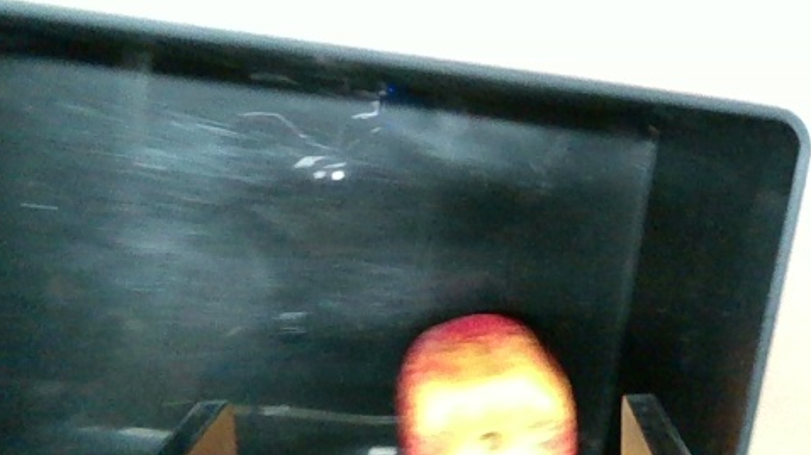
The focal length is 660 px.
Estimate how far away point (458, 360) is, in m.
0.247
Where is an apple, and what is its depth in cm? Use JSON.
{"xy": [489, 423], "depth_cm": 23.5}
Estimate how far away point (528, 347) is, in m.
0.252
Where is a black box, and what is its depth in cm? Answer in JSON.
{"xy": [725, 292], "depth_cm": 22.8}
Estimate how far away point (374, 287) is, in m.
0.288
